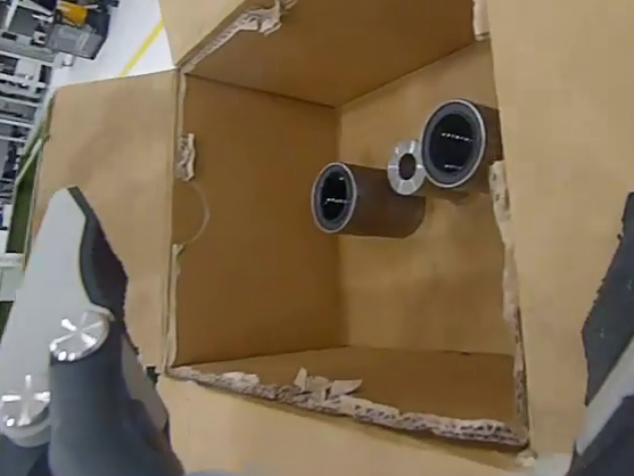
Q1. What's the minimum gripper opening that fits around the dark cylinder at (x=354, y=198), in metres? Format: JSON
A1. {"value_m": 0.05}

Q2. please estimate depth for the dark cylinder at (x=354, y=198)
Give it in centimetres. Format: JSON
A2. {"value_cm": 37}

